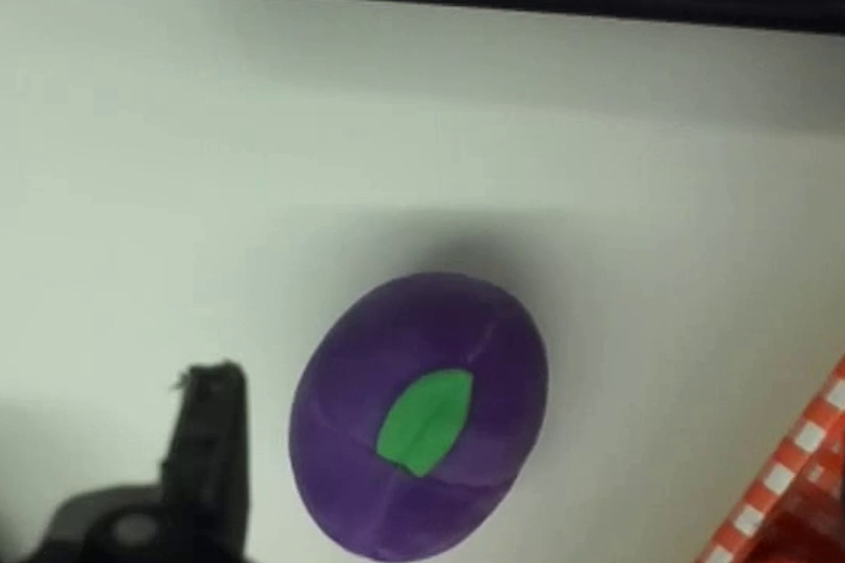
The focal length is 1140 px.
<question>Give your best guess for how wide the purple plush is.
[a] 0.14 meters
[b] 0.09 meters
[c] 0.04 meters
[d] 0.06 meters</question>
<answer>[d]</answer>
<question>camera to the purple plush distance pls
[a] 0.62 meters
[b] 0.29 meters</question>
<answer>[b]</answer>
